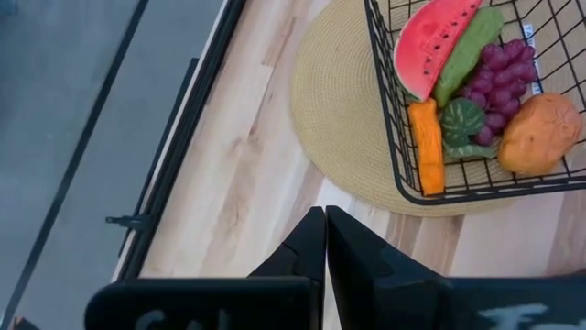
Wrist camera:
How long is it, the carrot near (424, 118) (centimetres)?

about 10.7 centimetres

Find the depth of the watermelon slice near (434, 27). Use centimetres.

about 34.8 centimetres

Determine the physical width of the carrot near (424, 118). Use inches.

about 1.0 inches

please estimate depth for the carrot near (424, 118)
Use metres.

about 0.346 metres

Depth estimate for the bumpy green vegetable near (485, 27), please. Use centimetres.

about 34.1 centimetres

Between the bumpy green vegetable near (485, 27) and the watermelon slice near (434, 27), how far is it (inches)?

about 2.2 inches

